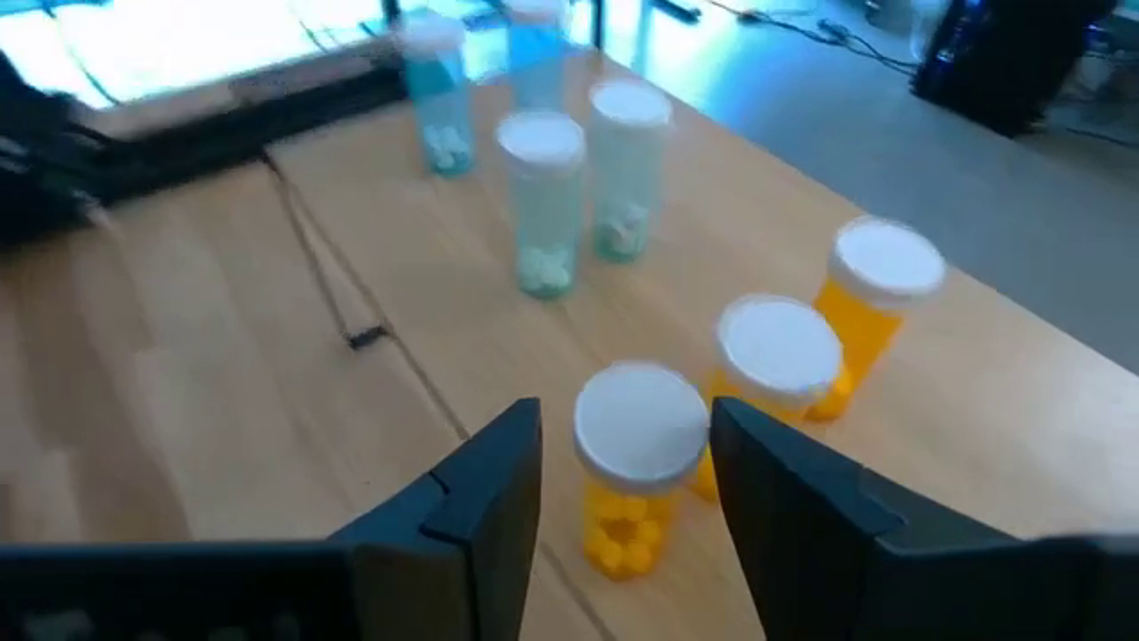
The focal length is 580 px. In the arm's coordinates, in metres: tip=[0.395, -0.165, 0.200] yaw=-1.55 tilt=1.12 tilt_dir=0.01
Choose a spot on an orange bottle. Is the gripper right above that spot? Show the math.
Orange bottle: at (639, 467)
Going straight down, the gripper lands at: (636, 427)
Offset right in the picture: about 0.000 m
Offset up in the picture: about -0.008 m
Picture right, in the arm's axes = (cos(yaw), sin(yaw)) = (cos(-1.55), sin(-1.55)) = (0.021, -1.000)
Picture up, in the arm's axes = (-sin(yaw), cos(yaw)) = (1.000, 0.021)
Move = offset right * picture right + offset up * picture up = 0.000 * (0.021, -1.000) + (-0.008) * (1.000, 0.021) = (-0.008, 0.000) m
New position = tip + move = (0.395, -0.165) + (-0.008, 0.000) = (0.387, -0.165) m
Distance to move = sqrt((-0.008)^2 + 0.000^2) = 0.008 m
Lined up (within 0.02 m)? 0.008 < 0.02, so yes
